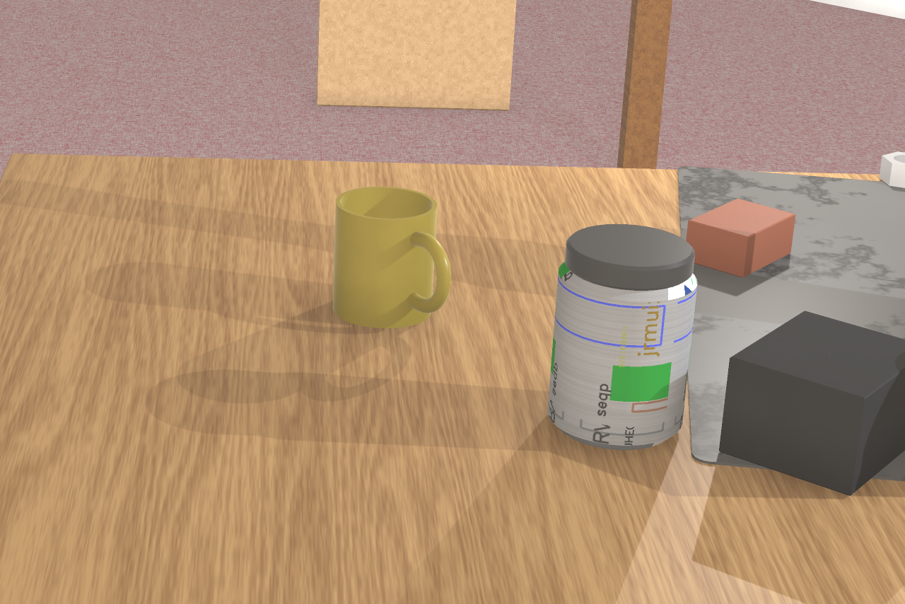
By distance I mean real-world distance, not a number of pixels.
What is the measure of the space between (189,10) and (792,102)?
1537 millimetres

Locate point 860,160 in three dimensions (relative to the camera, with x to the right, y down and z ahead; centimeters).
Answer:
(83.3, -29.0, 386.9)

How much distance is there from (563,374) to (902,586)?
0.241 metres

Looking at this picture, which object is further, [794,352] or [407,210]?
[407,210]

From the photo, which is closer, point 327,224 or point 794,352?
point 794,352

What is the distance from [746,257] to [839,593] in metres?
0.454

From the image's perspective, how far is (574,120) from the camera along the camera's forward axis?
13.214 ft

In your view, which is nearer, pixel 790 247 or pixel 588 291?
pixel 588 291

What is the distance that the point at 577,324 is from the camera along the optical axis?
1.112 m

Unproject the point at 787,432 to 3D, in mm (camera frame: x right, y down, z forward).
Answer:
(195, 76, 1103)

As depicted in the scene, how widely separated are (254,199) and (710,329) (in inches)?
16.21

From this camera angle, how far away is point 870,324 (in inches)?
52.66

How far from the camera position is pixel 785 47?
4.724m

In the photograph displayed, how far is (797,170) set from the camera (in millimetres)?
3779

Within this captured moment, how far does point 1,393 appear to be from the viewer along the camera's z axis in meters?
1.163

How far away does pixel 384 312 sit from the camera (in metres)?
1.286

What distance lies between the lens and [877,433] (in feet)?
3.609
